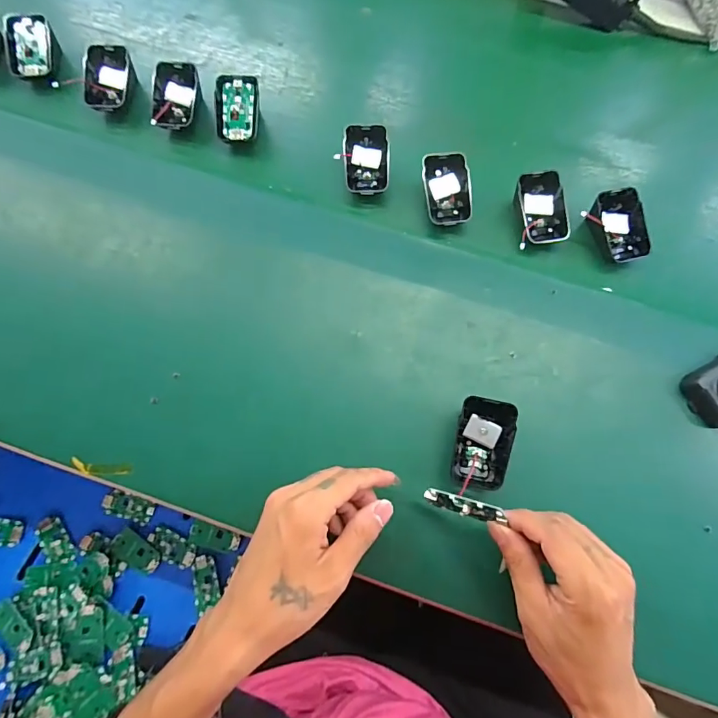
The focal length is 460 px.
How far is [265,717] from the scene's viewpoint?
43.4cm

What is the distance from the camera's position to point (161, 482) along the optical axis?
39.2 cm

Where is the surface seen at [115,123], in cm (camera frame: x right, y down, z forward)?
(-26.9, -26.3, 51.1)

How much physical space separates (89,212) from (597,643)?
54.2 centimetres

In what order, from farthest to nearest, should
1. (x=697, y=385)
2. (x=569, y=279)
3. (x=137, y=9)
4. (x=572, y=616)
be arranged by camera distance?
(x=137, y=9) > (x=569, y=279) > (x=697, y=385) > (x=572, y=616)

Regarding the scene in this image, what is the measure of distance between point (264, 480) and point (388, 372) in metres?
0.136

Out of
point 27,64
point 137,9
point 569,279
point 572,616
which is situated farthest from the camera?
point 137,9

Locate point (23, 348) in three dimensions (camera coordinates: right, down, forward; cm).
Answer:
(-28.6, -1.1, 41.6)

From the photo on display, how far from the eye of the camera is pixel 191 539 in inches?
23.43

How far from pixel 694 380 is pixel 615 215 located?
0.574ft

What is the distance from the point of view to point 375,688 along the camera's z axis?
476mm

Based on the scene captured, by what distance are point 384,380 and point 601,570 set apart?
0.689ft

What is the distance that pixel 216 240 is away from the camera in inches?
17.49

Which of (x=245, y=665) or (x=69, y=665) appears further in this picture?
(x=69, y=665)

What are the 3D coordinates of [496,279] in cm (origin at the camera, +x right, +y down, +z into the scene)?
(13.3, -7.7, 42.4)

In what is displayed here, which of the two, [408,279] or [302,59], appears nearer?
[408,279]

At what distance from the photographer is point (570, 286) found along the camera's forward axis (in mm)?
423

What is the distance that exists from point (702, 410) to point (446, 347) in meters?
0.222

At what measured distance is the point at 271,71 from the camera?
520 millimetres

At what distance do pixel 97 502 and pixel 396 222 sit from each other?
50.5 centimetres

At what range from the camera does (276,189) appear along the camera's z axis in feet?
1.537

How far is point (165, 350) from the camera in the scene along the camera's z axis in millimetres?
417

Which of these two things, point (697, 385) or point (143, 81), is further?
point (143, 81)
